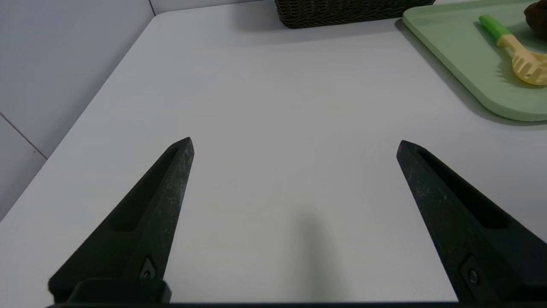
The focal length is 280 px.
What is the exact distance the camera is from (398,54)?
1.138 ft

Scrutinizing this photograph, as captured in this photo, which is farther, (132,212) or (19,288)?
(19,288)

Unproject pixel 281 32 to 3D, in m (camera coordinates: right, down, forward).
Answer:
(0.014, -0.193, 0.431)

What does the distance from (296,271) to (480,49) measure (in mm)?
350

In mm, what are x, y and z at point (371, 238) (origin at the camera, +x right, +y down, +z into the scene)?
(66, 55, 183)

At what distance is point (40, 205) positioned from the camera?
232mm

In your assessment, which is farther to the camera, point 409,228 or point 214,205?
point 214,205

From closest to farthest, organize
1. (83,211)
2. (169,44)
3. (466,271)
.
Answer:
(466,271) < (83,211) < (169,44)

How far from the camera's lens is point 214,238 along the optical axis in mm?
195

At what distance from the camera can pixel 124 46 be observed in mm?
451

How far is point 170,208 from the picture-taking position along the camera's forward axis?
9.6 centimetres

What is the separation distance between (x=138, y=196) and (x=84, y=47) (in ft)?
1.229

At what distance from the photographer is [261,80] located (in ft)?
1.104

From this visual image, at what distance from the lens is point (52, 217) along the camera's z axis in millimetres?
222

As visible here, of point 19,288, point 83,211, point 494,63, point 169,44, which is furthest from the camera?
point 169,44

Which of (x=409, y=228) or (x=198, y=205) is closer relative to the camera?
(x=409, y=228)

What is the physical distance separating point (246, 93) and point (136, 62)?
0.207m

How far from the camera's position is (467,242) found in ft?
0.258

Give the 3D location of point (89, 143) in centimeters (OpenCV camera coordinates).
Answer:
(-19.1, -1.3, 28.4)

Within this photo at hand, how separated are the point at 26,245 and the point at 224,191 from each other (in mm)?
153

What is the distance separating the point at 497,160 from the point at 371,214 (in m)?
0.117

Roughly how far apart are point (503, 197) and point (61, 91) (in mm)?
435

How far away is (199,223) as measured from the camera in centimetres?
20.4
